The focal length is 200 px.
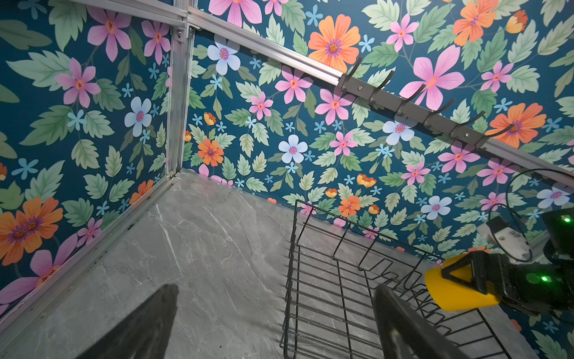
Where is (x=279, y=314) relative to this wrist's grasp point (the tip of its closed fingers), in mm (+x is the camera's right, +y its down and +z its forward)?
(9, 201, 312)

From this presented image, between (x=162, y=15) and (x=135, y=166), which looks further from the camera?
(x=135, y=166)

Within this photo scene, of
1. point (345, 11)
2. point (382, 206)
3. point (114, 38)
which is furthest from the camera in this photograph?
point (382, 206)

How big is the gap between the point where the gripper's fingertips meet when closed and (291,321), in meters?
0.38

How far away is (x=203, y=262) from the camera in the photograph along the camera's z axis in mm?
439

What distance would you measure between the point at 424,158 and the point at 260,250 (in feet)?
1.74

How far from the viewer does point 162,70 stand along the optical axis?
498mm

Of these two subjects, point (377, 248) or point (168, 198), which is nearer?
point (168, 198)

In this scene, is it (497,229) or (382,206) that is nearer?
(497,229)

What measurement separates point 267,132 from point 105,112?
0.37 m

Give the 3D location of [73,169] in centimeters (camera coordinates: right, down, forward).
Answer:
(-35.7, -2.0, 35.4)

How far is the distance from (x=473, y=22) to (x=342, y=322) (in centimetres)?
66.1

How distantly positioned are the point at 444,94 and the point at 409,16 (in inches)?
7.63

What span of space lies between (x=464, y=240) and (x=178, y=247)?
0.91m

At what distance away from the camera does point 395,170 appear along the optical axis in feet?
2.01

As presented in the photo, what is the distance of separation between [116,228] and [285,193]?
1.525 ft

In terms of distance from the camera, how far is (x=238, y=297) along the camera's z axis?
0.41 m

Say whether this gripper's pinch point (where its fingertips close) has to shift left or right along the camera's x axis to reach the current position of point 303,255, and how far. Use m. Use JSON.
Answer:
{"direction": "right", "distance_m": 0.077}

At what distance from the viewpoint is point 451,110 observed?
19.99 inches

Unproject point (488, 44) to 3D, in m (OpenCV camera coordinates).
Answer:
(0.467, -0.281, 0.438)

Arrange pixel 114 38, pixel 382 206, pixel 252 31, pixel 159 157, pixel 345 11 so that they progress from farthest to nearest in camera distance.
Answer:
1. pixel 382 206
2. pixel 159 157
3. pixel 252 31
4. pixel 345 11
5. pixel 114 38

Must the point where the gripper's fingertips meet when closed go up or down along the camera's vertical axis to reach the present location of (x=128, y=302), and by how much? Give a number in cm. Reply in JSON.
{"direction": "down", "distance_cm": 14.0}

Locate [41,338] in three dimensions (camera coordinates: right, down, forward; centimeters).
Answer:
(-32.4, 20.3, 27.6)

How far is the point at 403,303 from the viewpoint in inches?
2.99

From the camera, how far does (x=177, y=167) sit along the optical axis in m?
0.68

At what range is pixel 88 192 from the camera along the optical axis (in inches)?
15.82

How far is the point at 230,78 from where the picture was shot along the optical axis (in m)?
0.54
